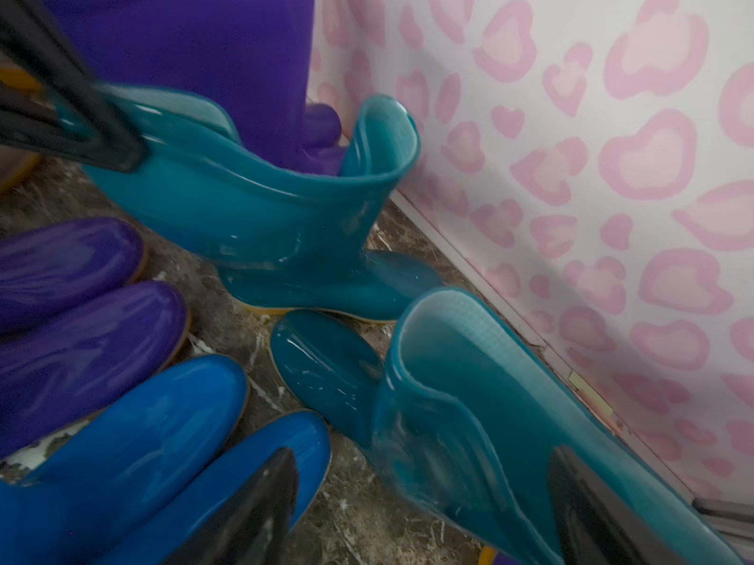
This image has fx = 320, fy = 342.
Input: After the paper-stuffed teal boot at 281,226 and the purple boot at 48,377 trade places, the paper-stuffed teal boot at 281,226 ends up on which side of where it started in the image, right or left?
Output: left
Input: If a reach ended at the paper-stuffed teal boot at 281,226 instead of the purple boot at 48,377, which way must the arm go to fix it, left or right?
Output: left
